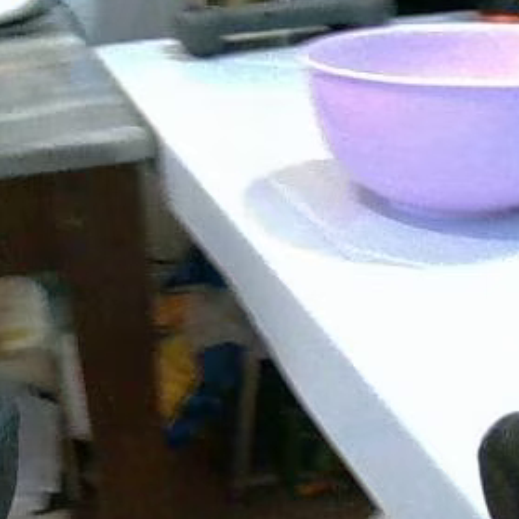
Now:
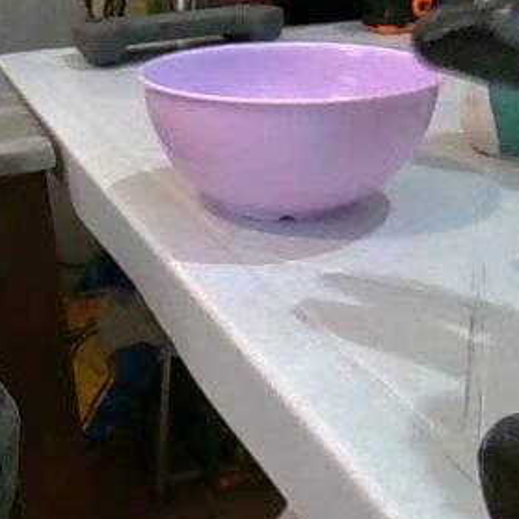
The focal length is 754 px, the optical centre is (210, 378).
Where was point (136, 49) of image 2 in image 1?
[238, 39]
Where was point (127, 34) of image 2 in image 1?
[229, 24]
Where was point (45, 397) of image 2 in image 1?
[130, 395]
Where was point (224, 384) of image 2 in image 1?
[327, 395]
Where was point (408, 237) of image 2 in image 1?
out of view
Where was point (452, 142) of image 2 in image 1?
out of view
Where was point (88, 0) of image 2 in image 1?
out of view
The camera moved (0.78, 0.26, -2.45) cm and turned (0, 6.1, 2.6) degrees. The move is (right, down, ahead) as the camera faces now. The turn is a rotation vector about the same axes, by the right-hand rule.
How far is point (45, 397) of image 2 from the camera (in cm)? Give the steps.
Match in image 1: (130, 395)
Lens distortion: small
Without the rotation = (130, 395) rotated by (0, -6.1, -2.6) degrees = (48, 401)
Shift in y = 401 − 397 = 4 px, too small to triangulate
Depth by eye ≈ 61.2 cm
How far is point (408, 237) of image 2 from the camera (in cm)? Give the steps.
Match in image 1: out of view, so can't triangulate
Depth by eye ≈ 34.9 cm
